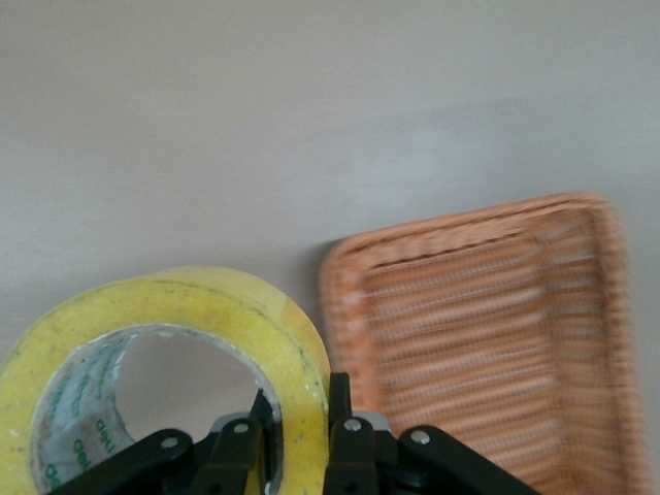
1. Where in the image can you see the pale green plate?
not in frame
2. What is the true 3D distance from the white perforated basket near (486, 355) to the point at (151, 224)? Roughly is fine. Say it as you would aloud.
not in the image
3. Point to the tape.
(187, 308)
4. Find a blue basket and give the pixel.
not in the image
